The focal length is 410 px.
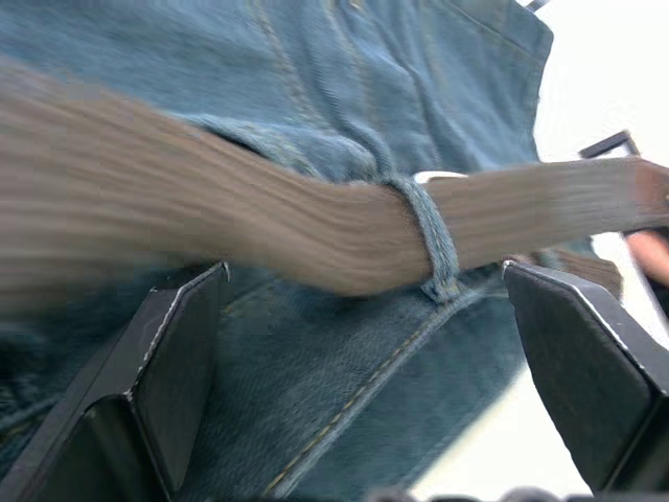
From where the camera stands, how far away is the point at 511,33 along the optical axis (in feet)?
1.059

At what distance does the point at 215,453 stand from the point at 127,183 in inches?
2.30

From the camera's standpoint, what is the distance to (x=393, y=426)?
0.119m

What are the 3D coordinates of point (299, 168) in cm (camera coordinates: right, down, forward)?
(-1.0, -2.4, 11.9)

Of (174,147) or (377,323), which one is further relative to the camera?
(377,323)

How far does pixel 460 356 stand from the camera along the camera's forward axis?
0.458ft

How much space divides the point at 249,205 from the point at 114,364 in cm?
3.9

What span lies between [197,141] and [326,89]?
9.8 cm

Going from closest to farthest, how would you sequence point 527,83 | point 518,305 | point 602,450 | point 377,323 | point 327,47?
point 602,450 < point 518,305 < point 377,323 < point 327,47 < point 527,83

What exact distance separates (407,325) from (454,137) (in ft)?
0.450

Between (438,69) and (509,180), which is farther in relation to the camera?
(438,69)

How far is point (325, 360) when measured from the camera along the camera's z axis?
0.347ft

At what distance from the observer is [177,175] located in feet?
0.245

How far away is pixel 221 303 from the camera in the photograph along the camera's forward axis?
94 millimetres

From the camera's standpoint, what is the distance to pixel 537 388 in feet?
0.290

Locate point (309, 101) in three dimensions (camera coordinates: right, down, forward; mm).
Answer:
(-10, -57, 156)

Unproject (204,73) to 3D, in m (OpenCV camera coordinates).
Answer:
(-0.041, -0.055, 0.127)

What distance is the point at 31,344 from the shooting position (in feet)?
0.248

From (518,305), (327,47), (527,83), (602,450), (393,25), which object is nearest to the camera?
(602,450)

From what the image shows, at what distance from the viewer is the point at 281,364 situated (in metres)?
0.102

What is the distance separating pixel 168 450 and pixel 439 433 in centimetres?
9.0

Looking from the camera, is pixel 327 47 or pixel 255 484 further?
pixel 327 47
